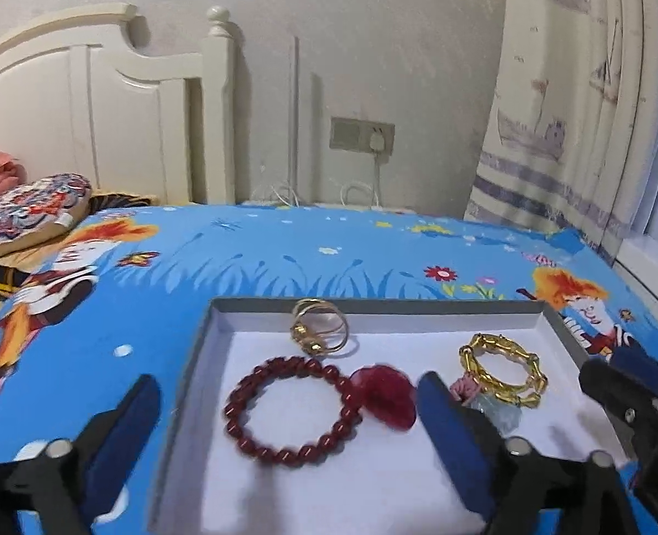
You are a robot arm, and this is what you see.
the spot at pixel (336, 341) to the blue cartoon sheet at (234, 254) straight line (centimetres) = 16.5
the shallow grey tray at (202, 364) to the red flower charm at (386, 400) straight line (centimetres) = 11.3
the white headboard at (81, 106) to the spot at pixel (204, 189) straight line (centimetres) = 49.4
